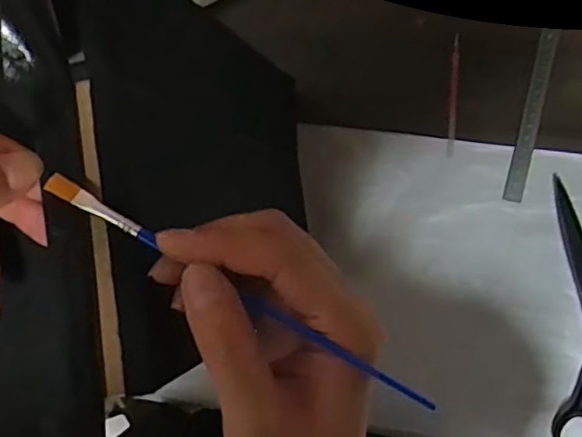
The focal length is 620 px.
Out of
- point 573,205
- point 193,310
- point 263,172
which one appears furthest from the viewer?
point 263,172

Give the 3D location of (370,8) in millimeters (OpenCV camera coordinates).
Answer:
(71, -188, 554)

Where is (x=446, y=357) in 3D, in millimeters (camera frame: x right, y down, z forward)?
(135, 121, 535)

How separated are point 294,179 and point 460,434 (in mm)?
267

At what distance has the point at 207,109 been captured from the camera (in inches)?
22.78

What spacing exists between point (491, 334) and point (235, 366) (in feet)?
1.229

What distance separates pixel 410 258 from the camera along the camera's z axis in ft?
1.769

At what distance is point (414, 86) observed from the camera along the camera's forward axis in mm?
539

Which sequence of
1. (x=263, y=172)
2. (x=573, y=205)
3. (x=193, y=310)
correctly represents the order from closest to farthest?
(x=193, y=310) < (x=573, y=205) < (x=263, y=172)

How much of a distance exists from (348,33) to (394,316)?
0.836 ft

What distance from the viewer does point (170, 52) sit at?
57.6 cm

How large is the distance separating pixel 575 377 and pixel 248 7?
1.405 ft

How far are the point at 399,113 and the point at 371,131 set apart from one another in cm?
2.8

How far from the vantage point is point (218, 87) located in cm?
57.5

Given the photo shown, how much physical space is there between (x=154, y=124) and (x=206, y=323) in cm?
40.1

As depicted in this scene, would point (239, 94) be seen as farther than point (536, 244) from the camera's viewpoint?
Yes

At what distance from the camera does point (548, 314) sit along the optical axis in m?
0.518

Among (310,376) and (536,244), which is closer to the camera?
(310,376)

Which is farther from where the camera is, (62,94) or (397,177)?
(397,177)

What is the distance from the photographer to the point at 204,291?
0.221 m

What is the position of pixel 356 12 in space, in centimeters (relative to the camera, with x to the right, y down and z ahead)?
(5.9, -18.5, 55.4)

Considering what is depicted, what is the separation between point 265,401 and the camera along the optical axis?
21.2 centimetres

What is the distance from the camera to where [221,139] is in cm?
57.9
